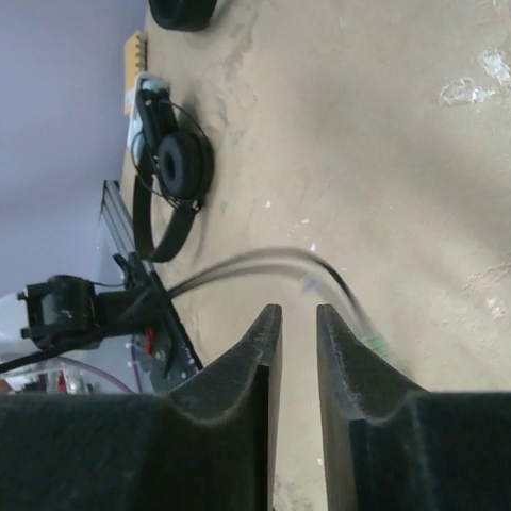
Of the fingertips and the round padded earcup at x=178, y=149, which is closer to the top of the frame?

the round padded earcup at x=178, y=149

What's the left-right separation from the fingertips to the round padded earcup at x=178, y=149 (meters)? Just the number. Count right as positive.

-0.123

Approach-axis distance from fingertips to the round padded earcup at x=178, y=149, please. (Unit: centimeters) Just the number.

29.2

